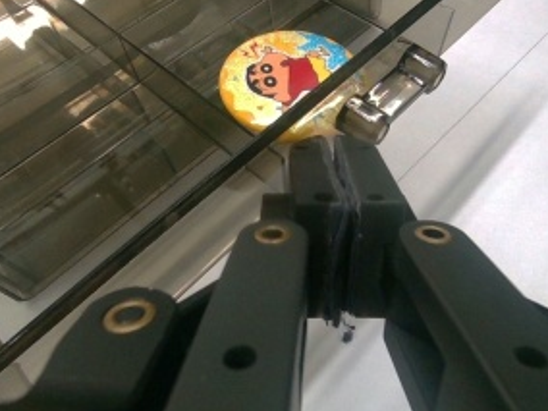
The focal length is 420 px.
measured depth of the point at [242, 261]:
3 inches
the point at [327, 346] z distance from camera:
6 inches
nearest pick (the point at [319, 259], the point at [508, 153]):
the point at [319, 259]
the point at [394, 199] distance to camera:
3 inches
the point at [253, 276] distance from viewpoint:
3 inches
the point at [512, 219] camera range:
7 inches
